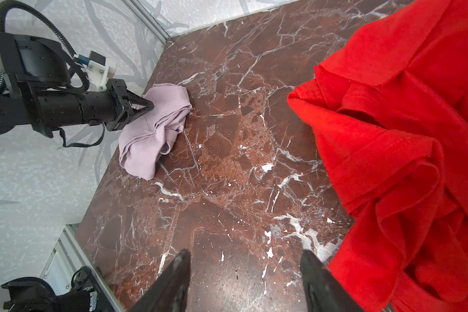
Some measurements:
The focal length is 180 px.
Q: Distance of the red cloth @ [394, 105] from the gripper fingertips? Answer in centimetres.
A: 22.0
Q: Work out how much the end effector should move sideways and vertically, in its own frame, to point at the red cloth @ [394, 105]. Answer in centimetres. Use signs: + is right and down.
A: [16.9, -4.8]
